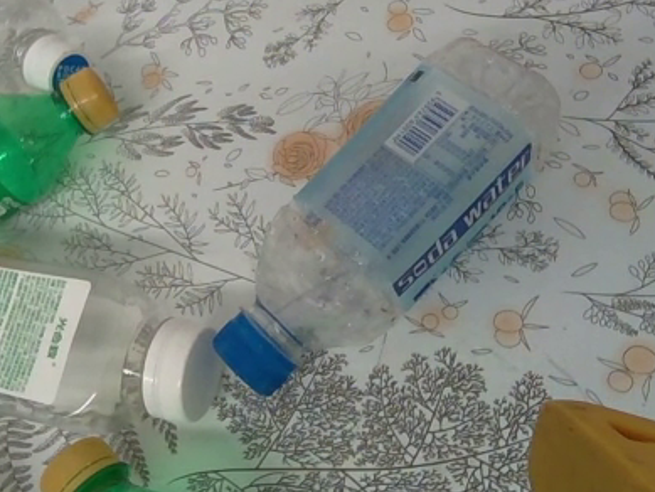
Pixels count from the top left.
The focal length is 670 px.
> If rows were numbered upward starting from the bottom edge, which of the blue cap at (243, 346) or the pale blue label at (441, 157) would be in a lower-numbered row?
The blue cap
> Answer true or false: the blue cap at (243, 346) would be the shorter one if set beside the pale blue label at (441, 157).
True
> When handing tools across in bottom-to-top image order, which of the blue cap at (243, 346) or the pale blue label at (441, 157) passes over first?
The blue cap
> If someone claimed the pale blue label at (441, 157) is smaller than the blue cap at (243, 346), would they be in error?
Yes
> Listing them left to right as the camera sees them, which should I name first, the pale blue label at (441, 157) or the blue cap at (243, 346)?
The blue cap
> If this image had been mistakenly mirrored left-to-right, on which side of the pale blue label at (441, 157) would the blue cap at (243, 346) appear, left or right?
Right
